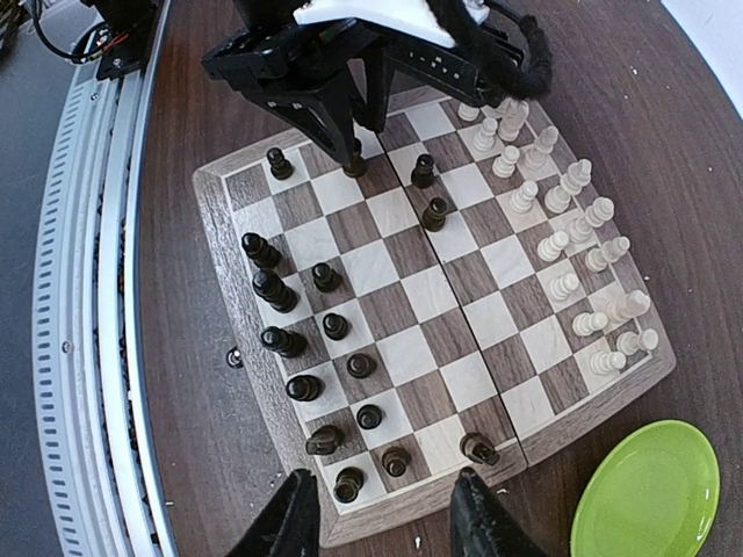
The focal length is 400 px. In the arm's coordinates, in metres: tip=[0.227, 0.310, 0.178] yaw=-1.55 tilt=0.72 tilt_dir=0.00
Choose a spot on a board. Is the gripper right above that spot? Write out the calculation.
Board: pixel (476, 353)
Going straight down, the gripper lands at: (379, 436)
Offset right in the picture ≈ 0.062 m
Offset up in the picture ≈ 0.050 m
Picture right, in the arm's axes = (cos(yaw), sin(yaw)) = (cos(-1.55), sin(-1.55)) = (0.021, -1.000)
Picture up, in the arm's axes = (-sin(yaw), cos(yaw)) = (1.000, 0.021)
Move = offset right · picture right + offset up · picture up = 0.062 · (0.021, -1.000) + 0.050 · (1.000, 0.021) = (0.051, -0.061) m
New position = tip + move = (0.227, 0.310) + (0.051, -0.061) = (0.278, 0.249) m
Distance to move = √(0.051² + (-0.061)²) = 0.080 m
Lined up (within 0.02 m)? 0.080 ≥ 0.02, so no
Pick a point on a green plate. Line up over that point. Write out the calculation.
Green plate: pixel (648, 501)
Going straight down, the gripper lands at: (379, 436)
Offset right in the picture ≈ 0.211 m
Offset up in the picture ≈ -0.080 m
Picture right, in the arm's axes = (cos(yaw), sin(yaw)) = (cos(-1.55), sin(-1.55)) = (0.021, -1.000)
Picture up, in the arm's axes = (-sin(yaw), cos(yaw)) = (1.000, 0.021)
Move = offset right · picture right + offset up · picture up = 0.211 · (0.021, -1.000) + (-0.080) · (1.000, 0.021) = (-0.076, -0.213) m
New position = tip + move = (0.227, 0.310) + (-0.076, -0.213) = (0.151, 0.097) m
Distance to move = √((-0.076)² + (-0.213)²) = 0.226 m
Already lined up (within 0.02 m)? 0.226 ≥ 0.02, so no
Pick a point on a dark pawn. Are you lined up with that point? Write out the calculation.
Dark pawn: pixel (282, 168)
Going straight down, the gripper lands at: (379, 436)
Offset right in the picture ≈ -0.065 m
Offset up in the picture ≈ 0.176 m
Picture right, in the arm's axes = (cos(yaw), sin(yaw)) = (cos(-1.55), sin(-1.55)) = (0.021, -1.000)
Picture up, in the arm's axes = (-sin(yaw), cos(yaw)) = (1.000, 0.021)
Move = offset right · picture right + offset up · picture up = -0.065 · (0.021, -1.000) + 0.176 · (1.000, 0.021) = (0.175, 0.069) m
New position = tip + move = (0.227, 0.310) + (0.175, 0.069) = (0.402, 0.379) m
Distance to move = √(0.175² + 0.069²) = 0.188 m
Lined up (within 0.02 m)? 0.188 ≥ 0.02, so no
